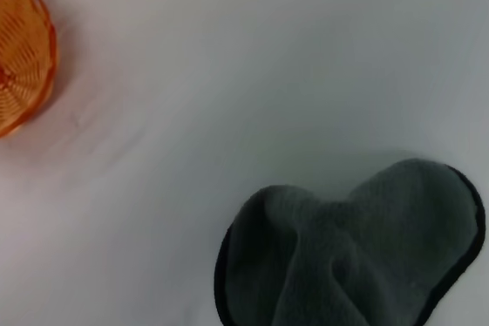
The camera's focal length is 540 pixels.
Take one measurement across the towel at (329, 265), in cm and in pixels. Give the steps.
Actual span ≈ 15.5 cm
Edge pixels: (215, 265), (469, 265)
Span in pixels = 469 − 215 = 254 px
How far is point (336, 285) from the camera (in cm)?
23.6
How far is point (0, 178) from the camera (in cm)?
35.9
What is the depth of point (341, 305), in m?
0.237
